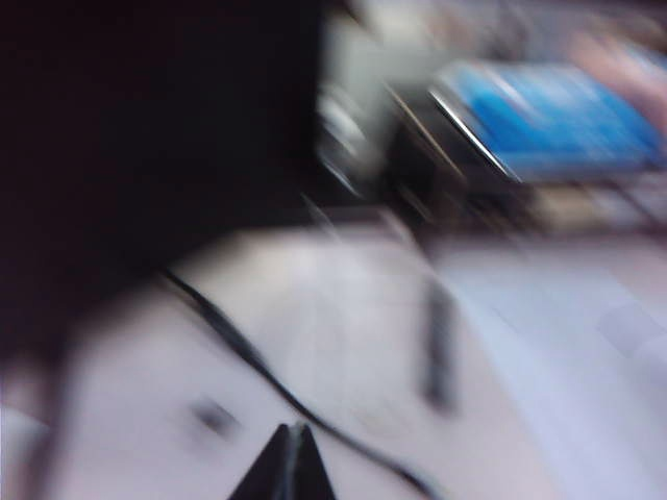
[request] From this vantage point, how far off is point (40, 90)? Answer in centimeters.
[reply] I'd estimate 24.9 cm.
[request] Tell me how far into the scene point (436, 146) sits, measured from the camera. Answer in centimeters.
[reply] Point (436, 146) sits about 49.3 cm away.
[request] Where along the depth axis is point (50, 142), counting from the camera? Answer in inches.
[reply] I'd say 10.5 in.
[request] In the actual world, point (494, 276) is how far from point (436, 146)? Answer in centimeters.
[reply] Around 15.9 cm, point to point.
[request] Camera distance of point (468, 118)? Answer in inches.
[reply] About 19.6 in.
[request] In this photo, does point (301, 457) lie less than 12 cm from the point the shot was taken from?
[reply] Yes
